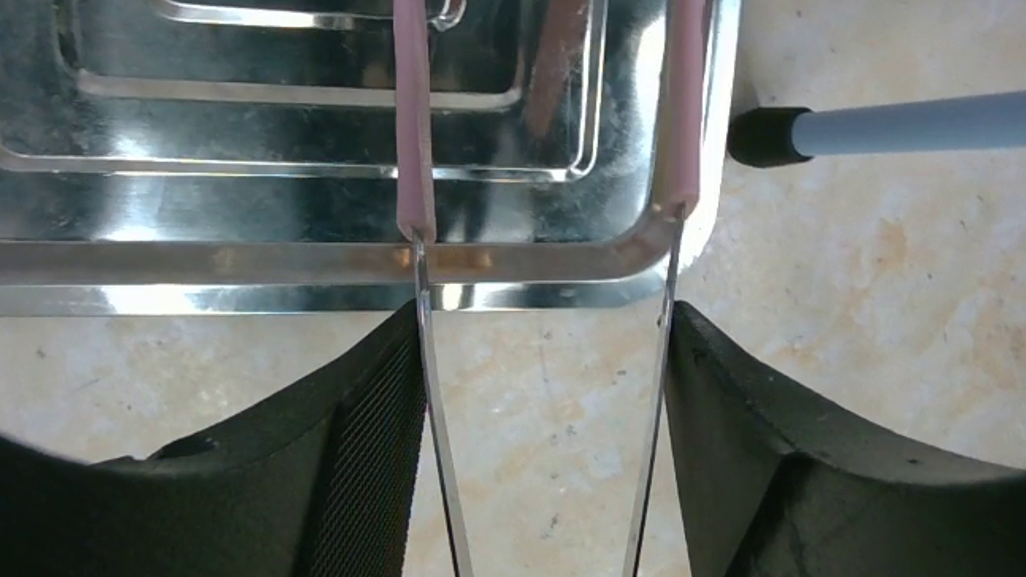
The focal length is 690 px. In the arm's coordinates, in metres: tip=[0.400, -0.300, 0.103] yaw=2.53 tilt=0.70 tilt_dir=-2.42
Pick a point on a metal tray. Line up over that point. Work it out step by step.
Metal tray: at (260, 254)
Spot straight below the gripper: (500, 242)
Gap right in the image ≈ -0.074 m
Gap up in the image ≈ -0.001 m
Image right, in the arm's axes = (cos(yaw), sin(yaw)) = (cos(2.53), sin(2.53)) = (-0.819, 0.574)
Image up, in the arm's axes = (-sin(yaw), cos(yaw)) = (-0.574, -0.819)
Move = gap right · image right + gap up · image up = -0.074 · (-0.819, 0.574) + (-0.001) · (-0.574, -0.819) = (0.061, -0.042) m
Target = tip + move = (0.400, -0.300) + (0.061, -0.042) = (0.461, -0.342) m
Distance to move = √(0.061² + (-0.042)²) = 0.074 m
Lined up before the move (within 0.02 m)? 0.074 ≥ 0.02, so no
